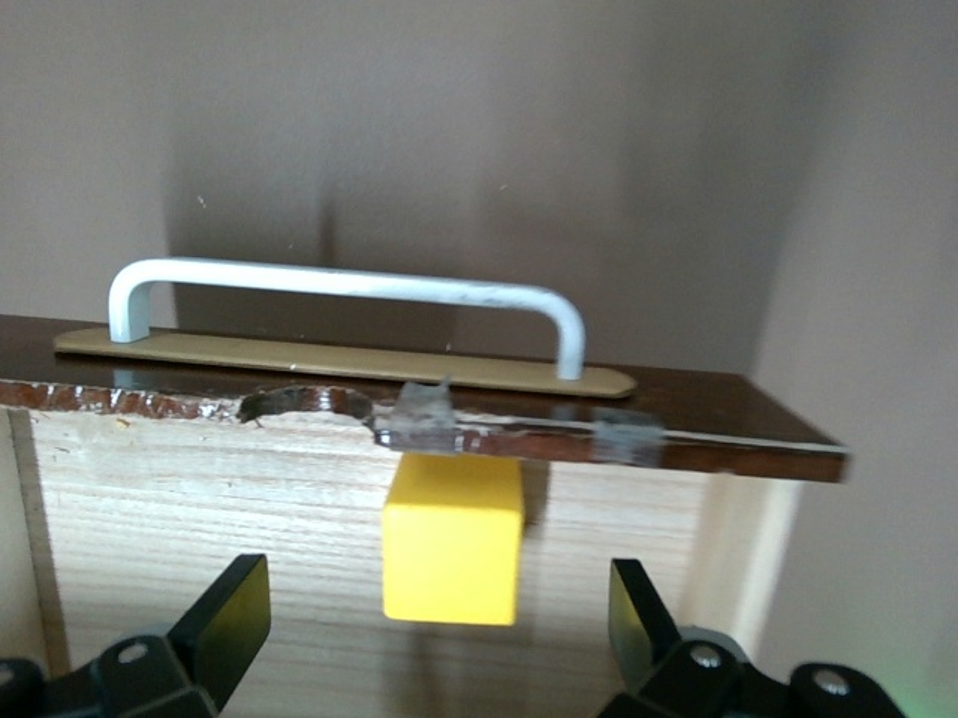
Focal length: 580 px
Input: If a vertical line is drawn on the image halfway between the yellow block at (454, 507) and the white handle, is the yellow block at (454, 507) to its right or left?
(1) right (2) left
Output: 1
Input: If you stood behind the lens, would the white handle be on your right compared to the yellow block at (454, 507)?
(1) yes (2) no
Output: 2
